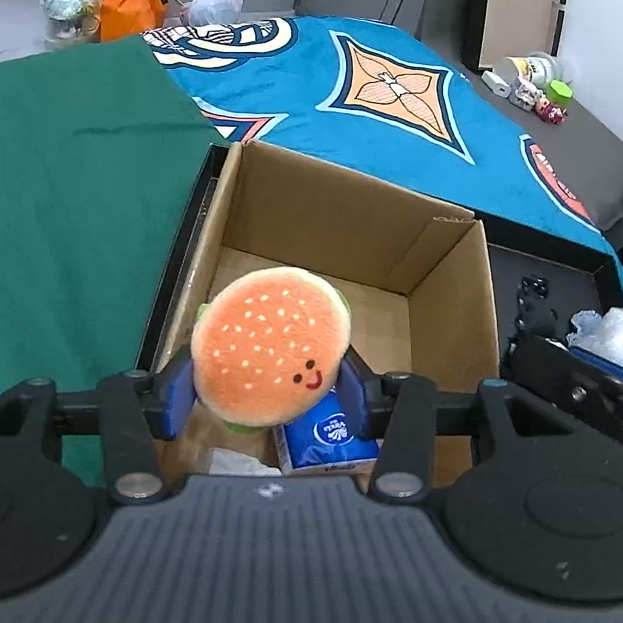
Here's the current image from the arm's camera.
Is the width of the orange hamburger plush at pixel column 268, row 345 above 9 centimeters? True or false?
false

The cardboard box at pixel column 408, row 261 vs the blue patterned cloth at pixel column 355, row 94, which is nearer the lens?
Closer: the cardboard box

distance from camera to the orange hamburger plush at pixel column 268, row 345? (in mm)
About 128 millimeters from the camera.

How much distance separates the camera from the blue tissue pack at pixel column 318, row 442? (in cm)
Roughly 20.9 centimeters.

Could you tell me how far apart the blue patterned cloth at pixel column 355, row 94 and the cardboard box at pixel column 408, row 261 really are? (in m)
Somewhere around 0.266 meters.

